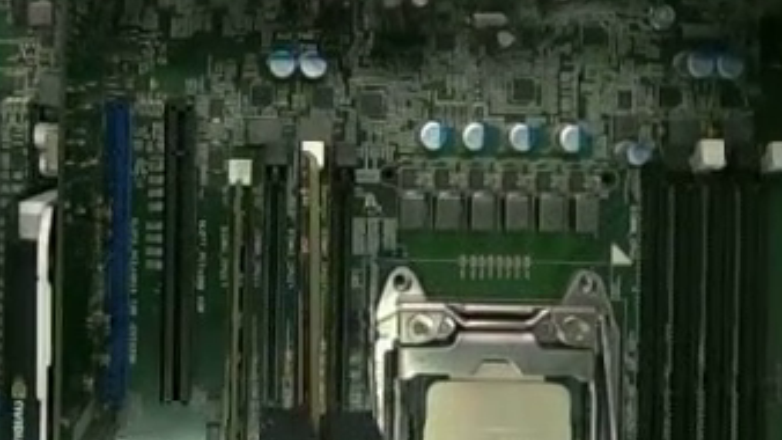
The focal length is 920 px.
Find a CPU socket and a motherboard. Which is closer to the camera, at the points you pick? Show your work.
CPU socket: at (496, 392), depth ≈ 27.1 cm
Motherboard: at (89, 214), depth ≈ 23.3 cm
Comparison: 23.3 < 27.1
Answer: motherboard
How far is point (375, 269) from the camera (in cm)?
27.8
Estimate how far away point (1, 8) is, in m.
0.28
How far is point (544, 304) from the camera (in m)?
0.28
